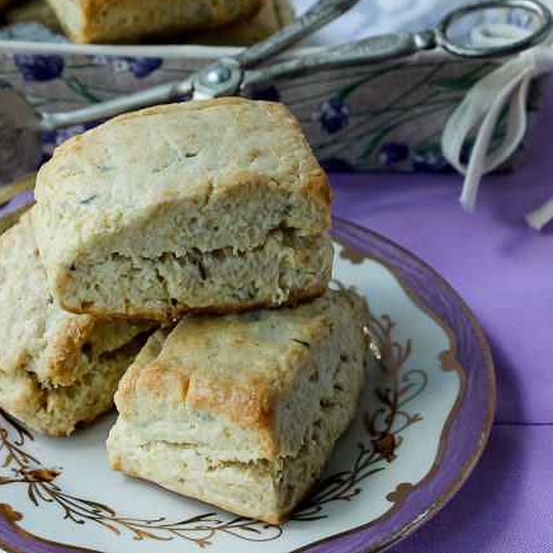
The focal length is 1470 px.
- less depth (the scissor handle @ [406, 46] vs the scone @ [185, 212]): the scone
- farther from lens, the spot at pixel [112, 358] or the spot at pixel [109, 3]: the spot at pixel [109, 3]
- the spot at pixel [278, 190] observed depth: 34 cm
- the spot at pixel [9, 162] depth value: 45 cm
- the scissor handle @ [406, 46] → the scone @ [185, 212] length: 13 cm
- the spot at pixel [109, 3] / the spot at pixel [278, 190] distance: 14 cm
